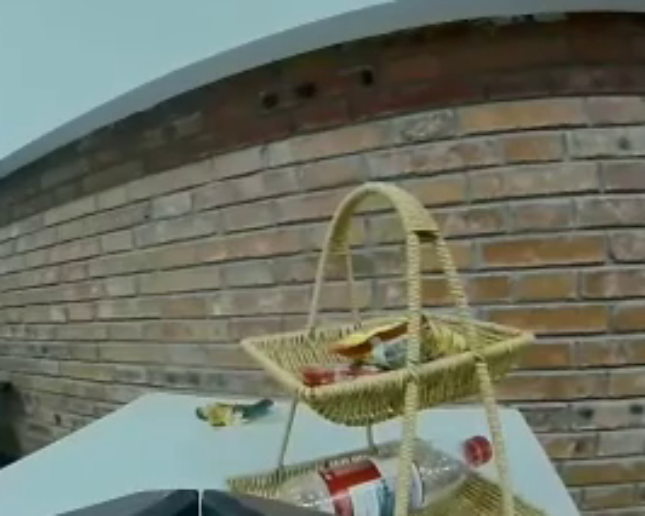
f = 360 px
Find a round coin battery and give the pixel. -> No round coin battery in view.
Estimate the true distance between the two-tier wicker basket at (391, 408) and the spot at (95, 132). (Unit: centimetres) Just the number. -> 94.9
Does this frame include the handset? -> No.
